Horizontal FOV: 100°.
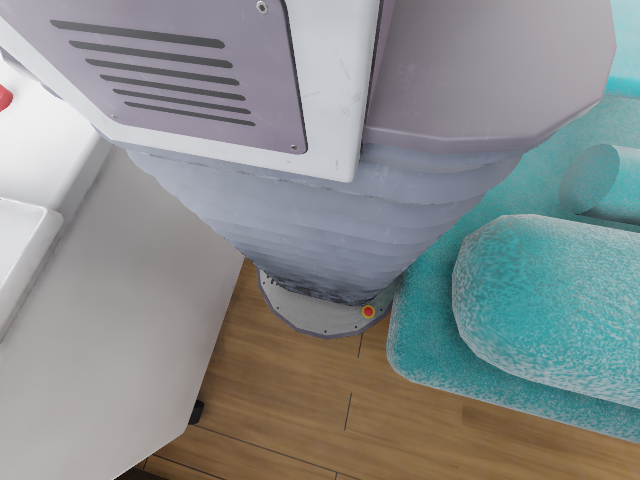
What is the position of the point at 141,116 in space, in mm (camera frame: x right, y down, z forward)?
(-103, -71, 154)

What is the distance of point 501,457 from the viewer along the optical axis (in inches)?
40.18

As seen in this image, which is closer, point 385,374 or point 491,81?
point 491,81

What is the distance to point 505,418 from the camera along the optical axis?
3.477 ft

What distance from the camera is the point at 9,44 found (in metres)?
0.127

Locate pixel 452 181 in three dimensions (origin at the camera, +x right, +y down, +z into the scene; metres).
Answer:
(0.091, -0.040, 0.183)

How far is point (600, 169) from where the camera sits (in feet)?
1.652

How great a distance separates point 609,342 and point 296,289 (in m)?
0.741

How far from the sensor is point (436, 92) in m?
0.140

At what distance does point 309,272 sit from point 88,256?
0.409 m

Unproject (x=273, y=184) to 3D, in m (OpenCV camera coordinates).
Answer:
(-0.042, -0.051, 0.243)

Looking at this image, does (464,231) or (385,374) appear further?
(385,374)

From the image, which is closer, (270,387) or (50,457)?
(50,457)

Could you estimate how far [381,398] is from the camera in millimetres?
1108

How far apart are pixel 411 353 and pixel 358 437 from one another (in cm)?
72.4

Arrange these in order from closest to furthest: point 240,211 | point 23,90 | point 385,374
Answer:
1. point 240,211
2. point 23,90
3. point 385,374

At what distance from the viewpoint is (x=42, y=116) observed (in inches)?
17.89

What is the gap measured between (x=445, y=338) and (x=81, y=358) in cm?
74.1

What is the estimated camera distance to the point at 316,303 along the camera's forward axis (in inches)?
39.10

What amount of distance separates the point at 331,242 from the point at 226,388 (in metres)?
1.120

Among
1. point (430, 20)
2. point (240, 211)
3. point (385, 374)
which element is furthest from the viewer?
point (385, 374)

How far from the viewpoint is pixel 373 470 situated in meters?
1.032

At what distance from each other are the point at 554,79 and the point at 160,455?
5.119 ft
